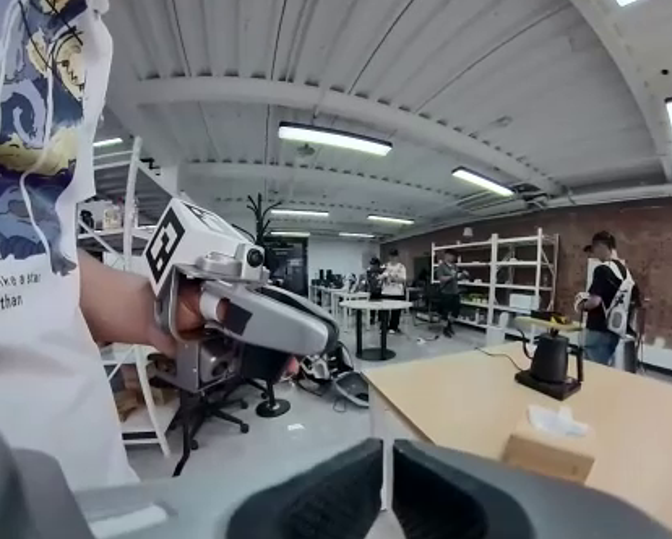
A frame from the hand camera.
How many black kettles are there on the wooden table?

One

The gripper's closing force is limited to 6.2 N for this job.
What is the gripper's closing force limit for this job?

6.2 N

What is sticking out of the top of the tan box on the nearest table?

A white tissue is sticking out of the top of the box.

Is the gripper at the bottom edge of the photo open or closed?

The gripper is closed, or very nearly so.

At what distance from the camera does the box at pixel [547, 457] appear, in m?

approx. 0.24 m

